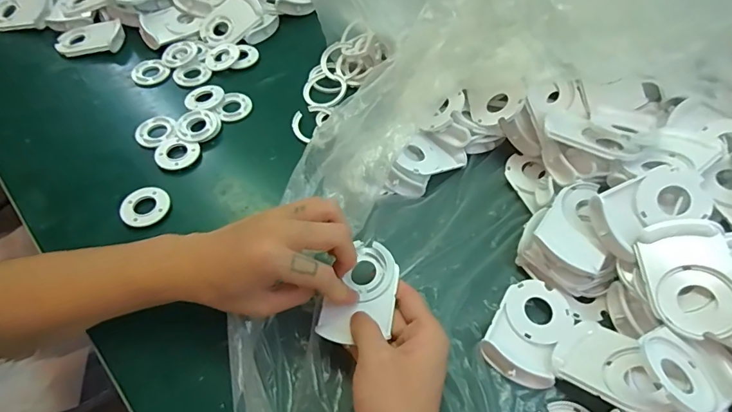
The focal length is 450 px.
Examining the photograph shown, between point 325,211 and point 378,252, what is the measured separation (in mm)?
63

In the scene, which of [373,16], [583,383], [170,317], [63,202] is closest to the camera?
[583,383]

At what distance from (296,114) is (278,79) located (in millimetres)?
79

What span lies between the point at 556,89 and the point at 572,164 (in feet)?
0.294

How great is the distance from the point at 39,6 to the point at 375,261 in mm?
594

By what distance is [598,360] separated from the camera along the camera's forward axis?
33.5 cm

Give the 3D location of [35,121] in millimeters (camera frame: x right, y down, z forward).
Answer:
(-365, -93, 495)

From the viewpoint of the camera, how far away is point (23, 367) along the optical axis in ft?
3.018

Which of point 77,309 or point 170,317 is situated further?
point 170,317

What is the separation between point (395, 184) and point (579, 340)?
0.675 feet

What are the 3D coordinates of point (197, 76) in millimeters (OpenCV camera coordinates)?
(-203, -157, 542)

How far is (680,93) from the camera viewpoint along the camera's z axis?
430mm

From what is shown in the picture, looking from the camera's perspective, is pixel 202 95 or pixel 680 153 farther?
pixel 202 95

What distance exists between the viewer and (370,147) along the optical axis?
1.364ft

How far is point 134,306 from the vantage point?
13.37 inches

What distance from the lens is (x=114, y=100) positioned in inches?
20.46

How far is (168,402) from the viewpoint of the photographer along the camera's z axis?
0.339 m

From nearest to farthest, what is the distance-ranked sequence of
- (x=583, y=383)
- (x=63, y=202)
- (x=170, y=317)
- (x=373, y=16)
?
1. (x=583, y=383)
2. (x=170, y=317)
3. (x=63, y=202)
4. (x=373, y=16)

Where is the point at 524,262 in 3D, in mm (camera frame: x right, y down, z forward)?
(140, 50, 396)

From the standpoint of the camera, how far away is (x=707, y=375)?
0.964ft

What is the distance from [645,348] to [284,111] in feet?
1.324

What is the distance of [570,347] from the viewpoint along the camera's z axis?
34.9cm
